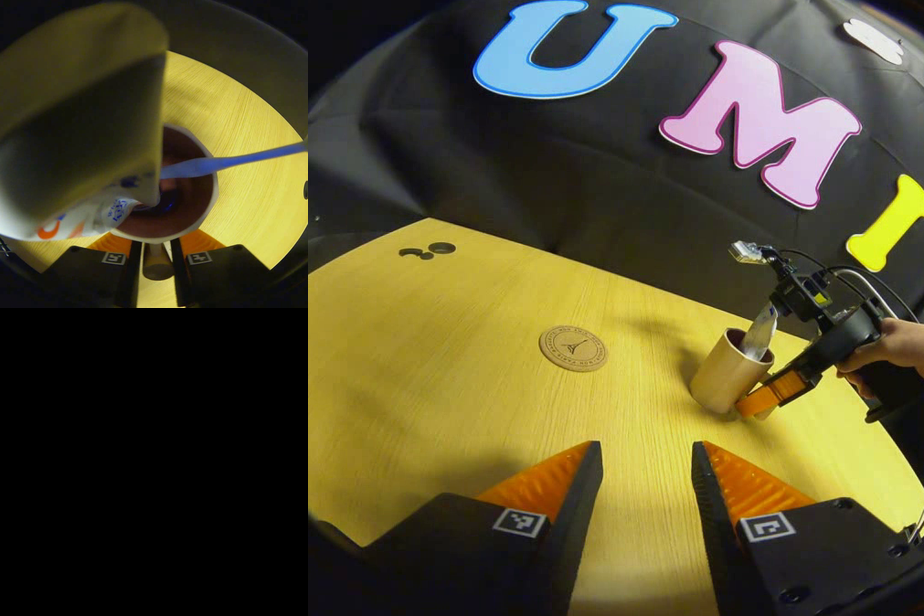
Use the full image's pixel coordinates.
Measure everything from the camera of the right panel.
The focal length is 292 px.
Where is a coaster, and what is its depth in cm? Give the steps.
Location: (573, 347)
Edges: (540, 337), (606, 360)
Size in pixels = sqrt((606 - 540)**2 + (360 - 337)**2) = 70 px
True size ~ 9.3 cm
Depth = focal length * true size / size in pixels = 292 * 9.3 / 70 = 38.8 cm
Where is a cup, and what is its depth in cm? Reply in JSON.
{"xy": [726, 380], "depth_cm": 35.0}
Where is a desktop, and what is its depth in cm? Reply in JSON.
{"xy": [435, 382], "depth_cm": 21.2}
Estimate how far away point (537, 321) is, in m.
0.38
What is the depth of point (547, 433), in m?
0.23
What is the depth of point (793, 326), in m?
0.76
